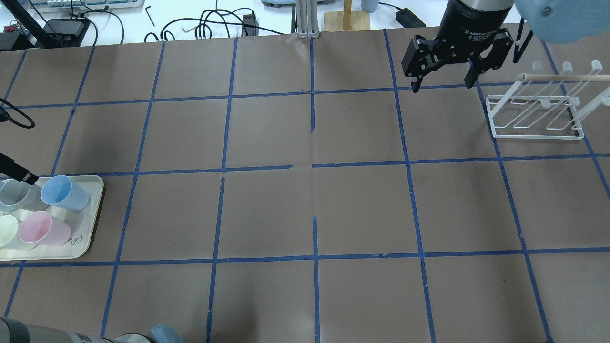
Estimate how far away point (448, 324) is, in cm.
71.5
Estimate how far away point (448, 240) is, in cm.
78.2
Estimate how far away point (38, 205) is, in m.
0.848
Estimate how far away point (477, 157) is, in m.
0.867
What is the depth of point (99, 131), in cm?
97.0
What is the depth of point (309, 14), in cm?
98.6
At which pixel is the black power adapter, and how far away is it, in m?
(405, 17), 1.162 m
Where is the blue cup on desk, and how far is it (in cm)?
(369, 6), 117.9 cm
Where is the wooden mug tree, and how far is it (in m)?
(346, 19), 1.144 m
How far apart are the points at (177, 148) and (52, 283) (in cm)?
43.8
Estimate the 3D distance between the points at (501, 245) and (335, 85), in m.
0.601
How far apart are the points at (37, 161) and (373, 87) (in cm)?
98.4
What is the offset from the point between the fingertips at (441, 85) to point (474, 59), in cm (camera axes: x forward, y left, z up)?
-7.6, -1.9, 1.9
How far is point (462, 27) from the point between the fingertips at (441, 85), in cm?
15.2
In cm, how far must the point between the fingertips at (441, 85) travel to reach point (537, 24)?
29.7
